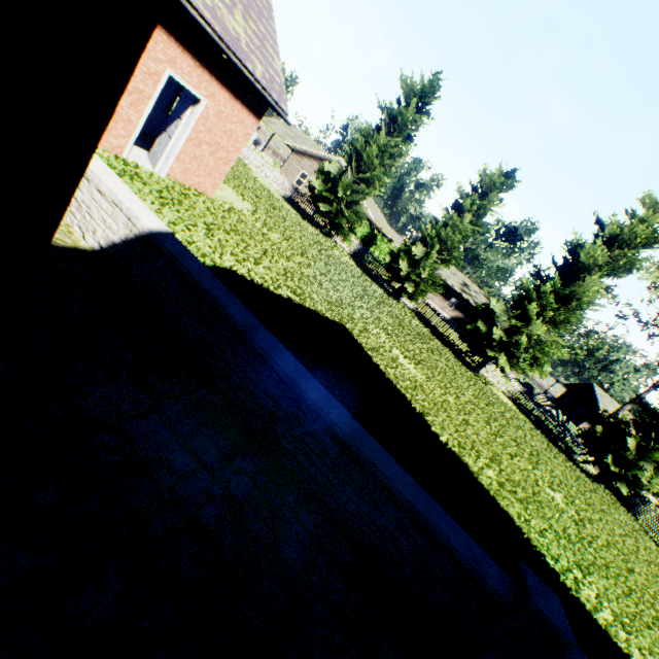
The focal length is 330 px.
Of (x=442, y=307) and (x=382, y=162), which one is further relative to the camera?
(x=442, y=307)

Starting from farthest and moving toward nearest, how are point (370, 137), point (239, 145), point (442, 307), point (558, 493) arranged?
point (442, 307), point (370, 137), point (558, 493), point (239, 145)

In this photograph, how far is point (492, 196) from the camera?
2008cm

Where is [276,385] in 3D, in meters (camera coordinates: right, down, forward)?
(-0.55, 0.58, 3.40)

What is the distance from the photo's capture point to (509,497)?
7.29m

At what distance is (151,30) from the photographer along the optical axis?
1.85 ft

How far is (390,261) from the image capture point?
71.8ft

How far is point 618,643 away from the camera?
5727 mm

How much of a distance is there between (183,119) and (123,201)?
19.9 feet

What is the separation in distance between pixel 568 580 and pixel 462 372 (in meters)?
12.6

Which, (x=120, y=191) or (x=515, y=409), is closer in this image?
(x=120, y=191)

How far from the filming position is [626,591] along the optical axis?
791 centimetres

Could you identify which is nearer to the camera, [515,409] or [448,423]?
[448,423]

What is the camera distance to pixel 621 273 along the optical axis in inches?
723

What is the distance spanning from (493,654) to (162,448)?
11.1 ft

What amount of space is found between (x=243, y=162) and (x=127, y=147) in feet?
67.7

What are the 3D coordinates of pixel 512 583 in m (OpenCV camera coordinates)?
(1.64, 2.28, 2.96)

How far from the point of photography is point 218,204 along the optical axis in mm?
10242

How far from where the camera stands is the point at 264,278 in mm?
7730

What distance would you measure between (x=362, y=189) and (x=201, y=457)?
2297 cm

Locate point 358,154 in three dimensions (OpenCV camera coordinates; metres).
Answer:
(1.97, -11.74, 22.17)

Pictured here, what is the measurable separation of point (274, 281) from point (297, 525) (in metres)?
5.90

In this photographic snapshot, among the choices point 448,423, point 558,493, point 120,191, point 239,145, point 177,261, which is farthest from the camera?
point 558,493
